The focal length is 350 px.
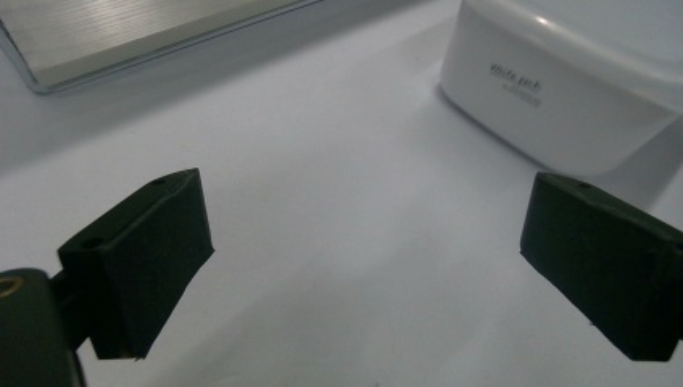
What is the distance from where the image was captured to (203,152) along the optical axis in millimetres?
171

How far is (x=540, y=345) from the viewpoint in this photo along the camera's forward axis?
129 mm

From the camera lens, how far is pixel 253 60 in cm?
21.7

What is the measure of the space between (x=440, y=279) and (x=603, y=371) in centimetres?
6.4

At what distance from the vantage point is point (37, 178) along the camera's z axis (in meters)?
0.156

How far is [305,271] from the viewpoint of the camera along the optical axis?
0.139m

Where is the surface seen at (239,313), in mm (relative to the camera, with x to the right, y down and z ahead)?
(-38, 44, 128)

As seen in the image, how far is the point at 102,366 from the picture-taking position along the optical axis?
0.109 m

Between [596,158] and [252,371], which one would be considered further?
[596,158]

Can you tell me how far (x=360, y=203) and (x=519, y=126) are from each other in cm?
9.3

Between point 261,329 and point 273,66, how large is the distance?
15.6cm

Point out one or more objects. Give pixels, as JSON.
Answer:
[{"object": "container", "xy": [564, 89]}]

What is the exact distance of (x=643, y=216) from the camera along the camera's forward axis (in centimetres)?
7.0

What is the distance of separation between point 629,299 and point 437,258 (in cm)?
8.1

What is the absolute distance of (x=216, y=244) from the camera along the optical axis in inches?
5.63

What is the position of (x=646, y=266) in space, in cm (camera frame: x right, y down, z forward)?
(5.7, 1.4, 6.5)

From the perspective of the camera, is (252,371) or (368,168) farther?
(368,168)

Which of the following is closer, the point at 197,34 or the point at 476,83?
the point at 476,83
